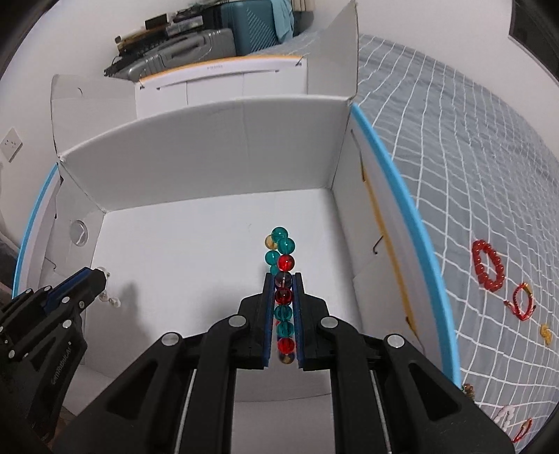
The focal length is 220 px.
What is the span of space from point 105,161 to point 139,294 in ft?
0.497

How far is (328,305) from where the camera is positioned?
0.609 feet

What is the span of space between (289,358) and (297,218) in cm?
15.5

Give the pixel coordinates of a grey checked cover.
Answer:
[471, 157]

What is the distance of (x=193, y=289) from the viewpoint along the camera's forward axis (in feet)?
0.633

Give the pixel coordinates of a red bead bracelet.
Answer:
(489,265)

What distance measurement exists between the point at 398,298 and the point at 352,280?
8.3 centimetres

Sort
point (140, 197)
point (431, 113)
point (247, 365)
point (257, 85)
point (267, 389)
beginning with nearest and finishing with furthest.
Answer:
point (247, 365) < point (267, 389) < point (140, 197) < point (257, 85) < point (431, 113)

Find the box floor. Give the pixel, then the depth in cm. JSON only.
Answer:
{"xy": [181, 244], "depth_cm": 21.6}

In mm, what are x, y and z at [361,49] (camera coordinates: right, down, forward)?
(297, -700, 588)

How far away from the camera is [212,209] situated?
239mm

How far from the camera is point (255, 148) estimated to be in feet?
0.640

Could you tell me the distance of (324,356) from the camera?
61 millimetres

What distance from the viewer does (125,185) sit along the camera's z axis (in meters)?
0.204

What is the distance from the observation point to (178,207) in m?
0.240

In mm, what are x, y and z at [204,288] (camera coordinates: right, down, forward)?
(-79, 59, 194)

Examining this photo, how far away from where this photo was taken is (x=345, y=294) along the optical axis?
0.190 meters

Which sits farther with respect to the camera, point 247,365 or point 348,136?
point 348,136

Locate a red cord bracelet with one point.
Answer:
(522, 302)

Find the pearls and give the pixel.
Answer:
(113, 301)

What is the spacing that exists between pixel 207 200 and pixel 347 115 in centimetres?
18.0

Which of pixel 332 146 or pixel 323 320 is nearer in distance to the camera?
pixel 323 320
